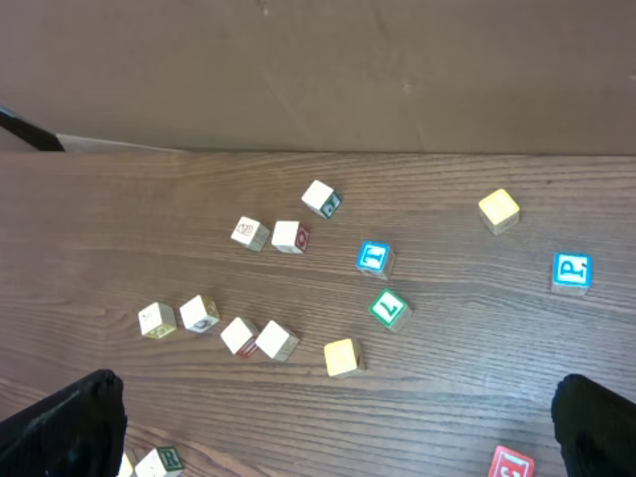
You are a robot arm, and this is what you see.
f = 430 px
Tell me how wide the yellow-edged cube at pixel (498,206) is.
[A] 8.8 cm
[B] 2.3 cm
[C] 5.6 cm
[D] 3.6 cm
D
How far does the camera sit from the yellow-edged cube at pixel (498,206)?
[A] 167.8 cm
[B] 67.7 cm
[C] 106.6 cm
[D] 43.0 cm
D
